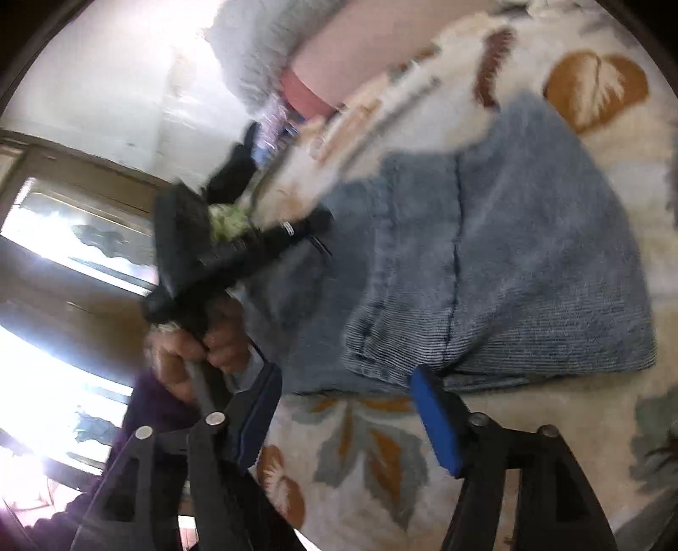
Q1. distance from camera to pixel (x=133, y=329)? No need to be exact. Say it as you would aloud.
A1. eight hundred twenty-five millimetres

Q2. distance from camera to pixel (x=525, y=424)? No need to be exact. Say it as you would aloud.
A2. eighty-five millimetres

Q3. distance from camera to pixel (x=218, y=132)? No need to be exact. Say it as you would aloud.
A3. eight hundred forty-three millimetres

Q4. distance from camera to pixel (x=396, y=468)? No need to be exact. Say it as you would aloud.
A4. one hundred twenty-six millimetres

Q5. distance from camera to pixel (x=234, y=307)? No need to be exact. Say it as you would aloud.
A5. two hundred eighteen millimetres

Q6. distance from camera to pixel (x=169, y=160)? No need to be exact. Say it as you would aloud.
A6. nine hundred seventy-five millimetres

Q7. What's the depth to pixel (x=258, y=425)? No need to be exact. Say it as you would aloud.
A7. eighty millimetres

